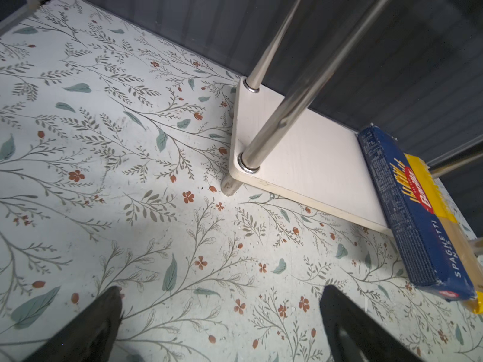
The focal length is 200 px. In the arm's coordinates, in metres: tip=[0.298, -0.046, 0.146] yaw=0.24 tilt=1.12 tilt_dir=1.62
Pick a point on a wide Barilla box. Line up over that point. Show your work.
Wide Barilla box: pixel (436, 273)
Going straight down, the gripper lands at: (167, 317)
Error right in the picture ≈ 0.289 m
Error up in the picture ≈ 0.040 m
Picture right, in the arm's axes = (cos(yaw), sin(yaw)) = (cos(0.24), sin(0.24)) = (0.971, 0.238)
Picture up, in the arm's axes = (-sin(yaw), cos(yaw)) = (-0.238, 0.971)
Move = error right · picture right + error up · picture up = 0.289 · (0.971, 0.238) + 0.040 · (-0.238, 0.971) = (0.271, 0.108) m
Goal = tip + move = (0.298, -0.046) + (0.271, 0.108) = (0.569, 0.062) m
Length of the move = √(0.271² + 0.108²) = 0.292 m
Lined up before the move (within 0.02 m)? 0.292 ≥ 0.02, so no
